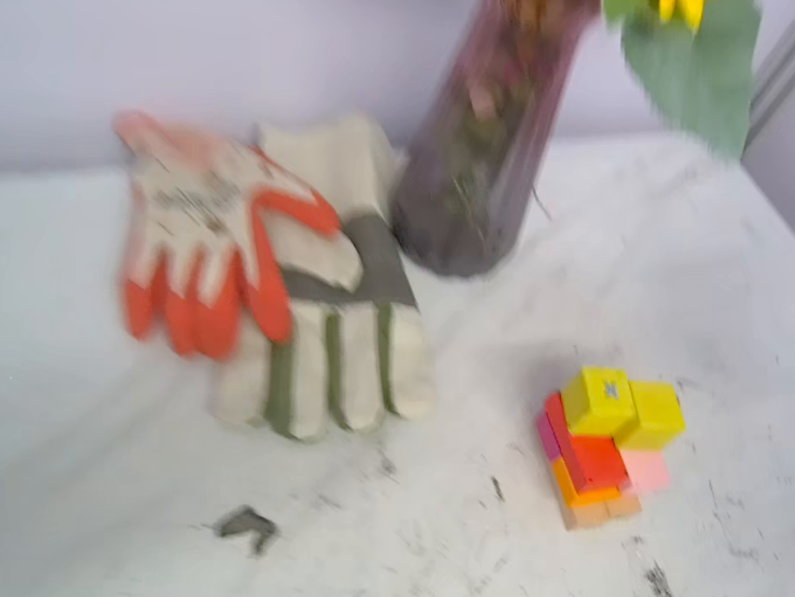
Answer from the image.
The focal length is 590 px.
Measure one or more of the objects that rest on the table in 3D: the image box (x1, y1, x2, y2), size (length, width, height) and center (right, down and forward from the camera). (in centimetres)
work glove: [114, 112, 340, 359]; [18.3, 13.7, 3.2]; [-11.5, -4.0, 42.1] cm

